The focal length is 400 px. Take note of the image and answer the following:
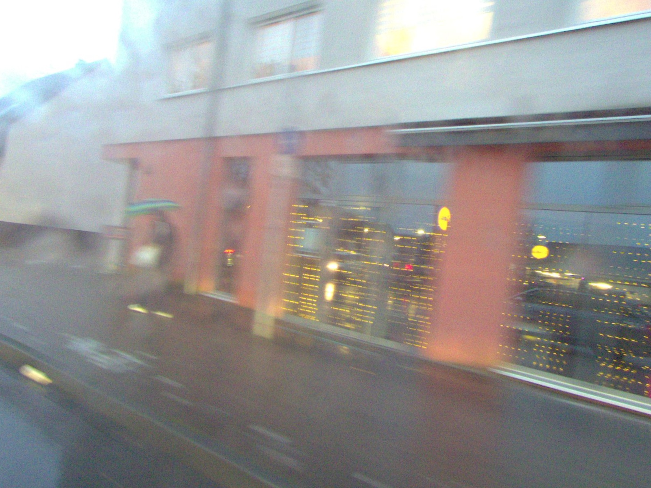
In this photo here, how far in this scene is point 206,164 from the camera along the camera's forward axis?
8739mm

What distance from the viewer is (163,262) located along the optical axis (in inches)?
248

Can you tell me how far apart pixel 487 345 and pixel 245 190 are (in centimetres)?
537

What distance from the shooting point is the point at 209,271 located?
28.5 ft

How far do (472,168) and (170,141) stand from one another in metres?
7.22

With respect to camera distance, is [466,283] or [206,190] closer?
[466,283]

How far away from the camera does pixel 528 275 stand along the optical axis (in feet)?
17.0

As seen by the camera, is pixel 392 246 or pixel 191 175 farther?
pixel 191 175

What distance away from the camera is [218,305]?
8.27 m

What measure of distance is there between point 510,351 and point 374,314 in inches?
81.2

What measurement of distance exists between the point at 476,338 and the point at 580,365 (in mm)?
1221

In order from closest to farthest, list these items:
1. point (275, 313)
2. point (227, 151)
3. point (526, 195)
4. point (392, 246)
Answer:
point (526, 195)
point (392, 246)
point (275, 313)
point (227, 151)

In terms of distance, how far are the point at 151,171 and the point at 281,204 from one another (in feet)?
18.9

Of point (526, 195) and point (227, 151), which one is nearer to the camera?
point (526, 195)

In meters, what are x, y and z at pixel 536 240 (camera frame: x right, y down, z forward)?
(2.75, -0.05, 5.19)

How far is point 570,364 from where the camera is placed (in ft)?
15.8

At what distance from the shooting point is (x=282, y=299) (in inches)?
298

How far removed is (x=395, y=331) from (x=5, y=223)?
685 inches

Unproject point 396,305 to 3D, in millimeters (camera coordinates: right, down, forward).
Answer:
(1150, 967, 6511)

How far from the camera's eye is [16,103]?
18138 mm

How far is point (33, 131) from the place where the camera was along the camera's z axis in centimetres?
1741

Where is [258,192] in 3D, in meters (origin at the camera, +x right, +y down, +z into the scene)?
(-1.32, -0.96, 7.93)

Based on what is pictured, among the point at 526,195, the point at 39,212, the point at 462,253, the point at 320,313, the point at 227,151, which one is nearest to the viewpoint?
the point at 526,195
